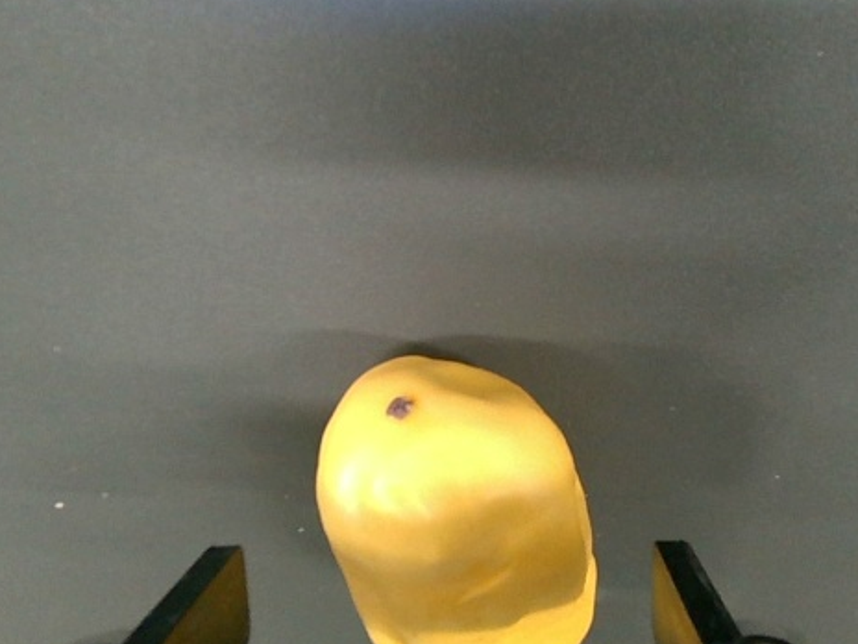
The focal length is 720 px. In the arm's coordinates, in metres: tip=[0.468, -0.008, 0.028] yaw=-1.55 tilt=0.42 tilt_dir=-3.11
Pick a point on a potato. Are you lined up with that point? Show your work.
Potato: at (455, 528)
Spot straight below the gripper: (452, 591)
Gap right in the image ≈ 0.003 m
Gap up in the image ≈ 0.031 m
Image right, in the arm's axes = (cos(yaw), sin(yaw)) = (cos(-1.55), sin(-1.55)) = (0.021, -1.000)
Image up, in the arm's axes = (-sin(yaw), cos(yaw)) = (1.000, 0.021)
Move = gap right · image right + gap up · image up = 0.003 · (0.021, -1.000) + 0.031 · (1.000, 0.021) = (0.031, -0.002) m
Goal = tip + move = (0.468, -0.008) + (0.031, -0.002) = (0.499, -0.010) m
Distance to move = √(0.031² + (-0.002)²) = 0.031 m
Lined up (within 0.02 m)? 0.031 ≥ 0.02, so no
